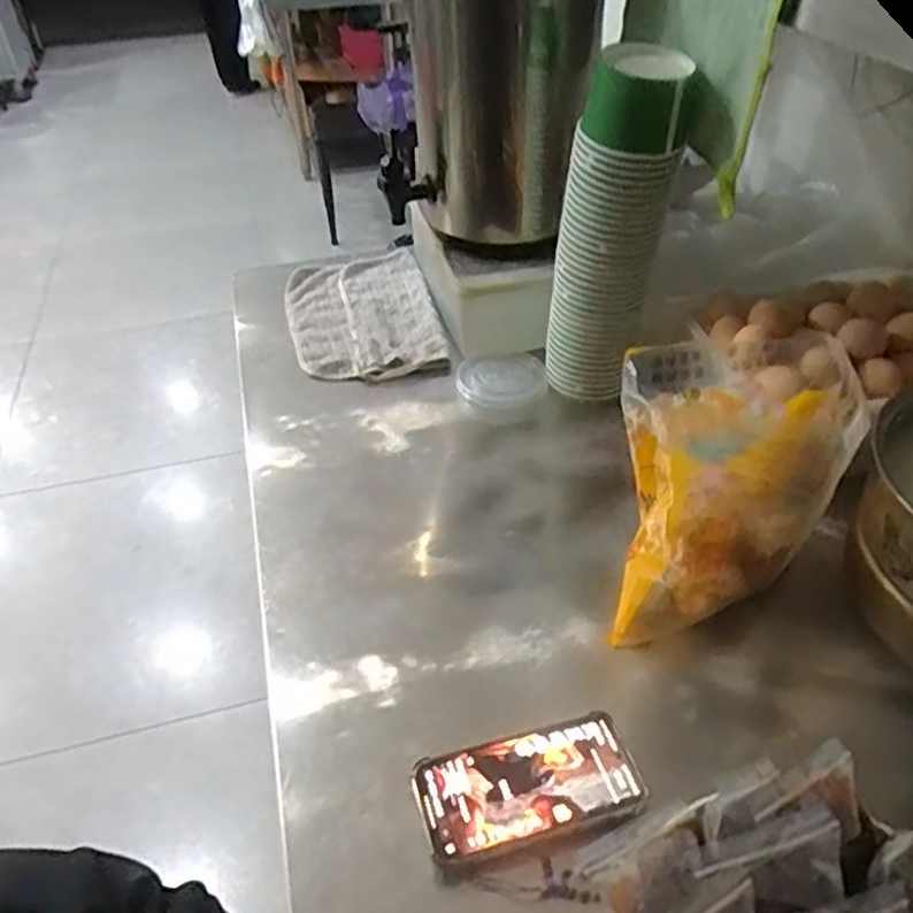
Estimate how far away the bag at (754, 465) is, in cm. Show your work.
Edges: (690, 322), (690, 627)
Physical size across the view ≈ 26.3 cm
Size in pixels = 627 − 322 = 305 px
Focal length ≈ 770 px
Depth = focal length × physical size / size in pixels = 770 × 26.3 / 305 = 66.4 cm
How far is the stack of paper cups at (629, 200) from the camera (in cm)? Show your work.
Edges: (659, 44), (564, 396)
Physical size across the view ≈ 39.8 cm
Size in pixels = √((659 − 564)² + (396 − 44)²) = 365 px
Depth = focal length × physical size / size in pixels = 770 × 39.8 / 365 = 84.0 cm
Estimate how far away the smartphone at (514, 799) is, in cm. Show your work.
Edges: (422, 820), (632, 756)
Physical size across the view ≈ 15.9 cm
Size in pixels = √((632 − 422)² + (820 − 756)²) = 220 px
Depth = focal length × physical size / size in pixels = 770 × 15.9 / 220 = 55.6 cm
